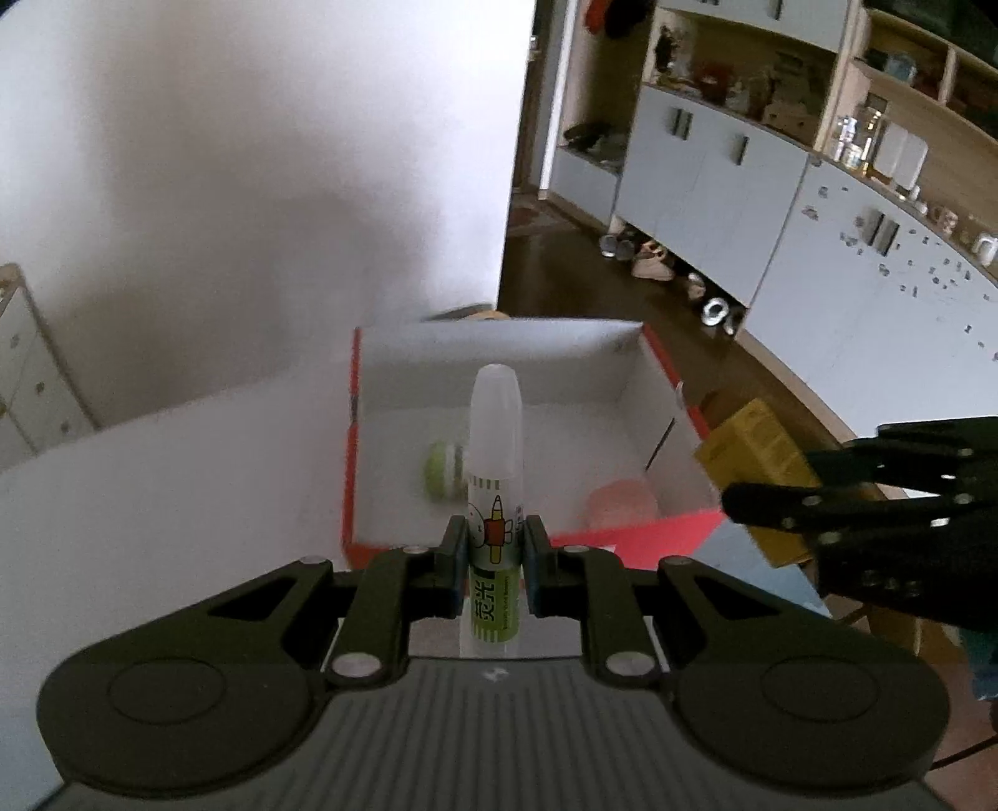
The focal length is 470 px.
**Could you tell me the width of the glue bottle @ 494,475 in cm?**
1.5 centimeters

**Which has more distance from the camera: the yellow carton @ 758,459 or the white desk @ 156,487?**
the white desk

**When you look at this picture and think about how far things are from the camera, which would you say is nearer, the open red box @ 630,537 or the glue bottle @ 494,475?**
the glue bottle

